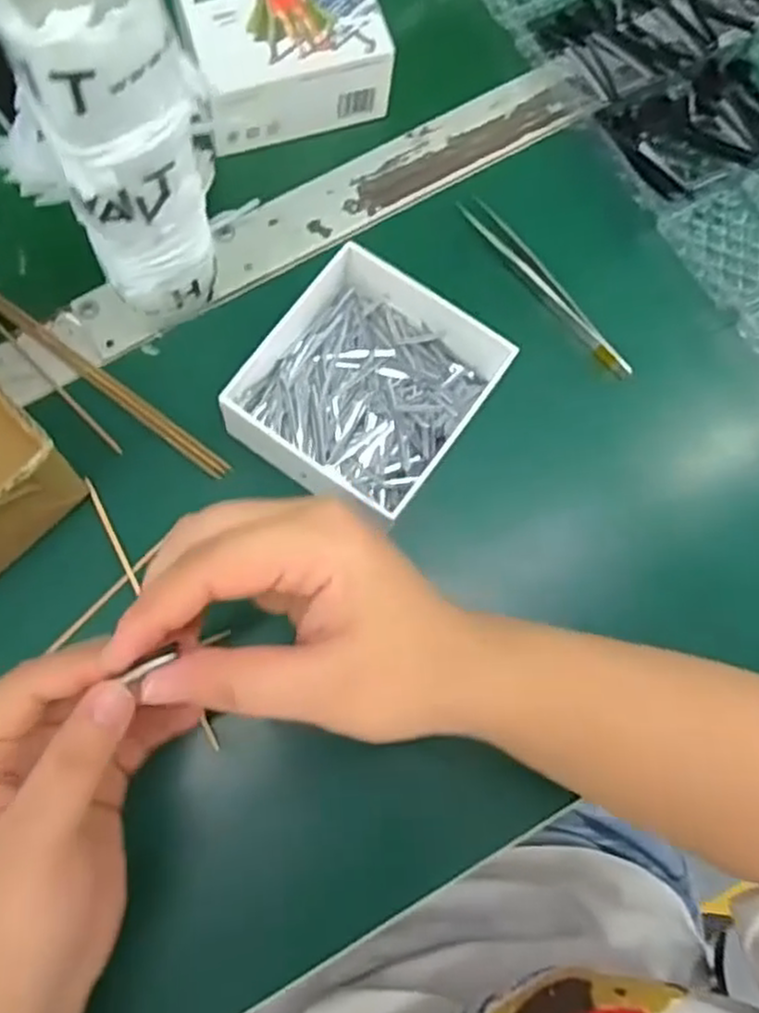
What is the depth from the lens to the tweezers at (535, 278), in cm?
39.7
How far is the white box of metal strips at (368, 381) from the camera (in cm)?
36.1
